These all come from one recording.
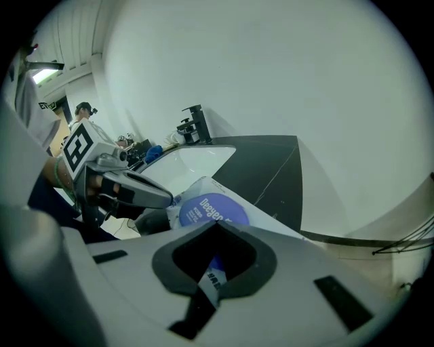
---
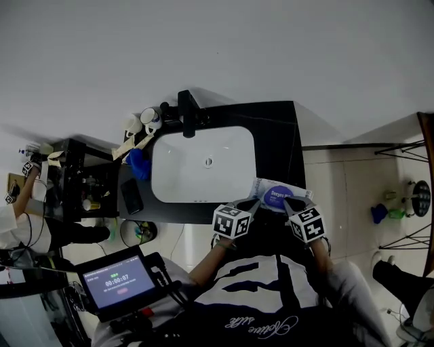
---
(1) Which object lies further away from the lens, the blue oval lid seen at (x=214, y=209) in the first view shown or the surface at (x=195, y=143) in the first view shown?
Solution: The surface at (x=195, y=143) in the first view shown.
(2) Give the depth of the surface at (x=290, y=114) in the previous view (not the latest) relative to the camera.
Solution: 280 millimeters.
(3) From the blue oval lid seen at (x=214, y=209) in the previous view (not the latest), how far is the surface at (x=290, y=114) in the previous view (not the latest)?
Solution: 389 millimeters.
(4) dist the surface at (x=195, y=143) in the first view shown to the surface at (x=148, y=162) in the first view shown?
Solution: 292 millimeters.
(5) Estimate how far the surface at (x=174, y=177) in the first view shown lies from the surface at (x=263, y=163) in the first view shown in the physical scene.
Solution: 498 millimeters.
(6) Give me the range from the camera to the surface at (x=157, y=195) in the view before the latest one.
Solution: 125 millimeters.
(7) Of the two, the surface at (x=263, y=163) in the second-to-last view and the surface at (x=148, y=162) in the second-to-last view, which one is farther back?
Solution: The surface at (x=148, y=162) in the second-to-last view.
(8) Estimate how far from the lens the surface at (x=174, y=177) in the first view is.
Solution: 571 millimeters.
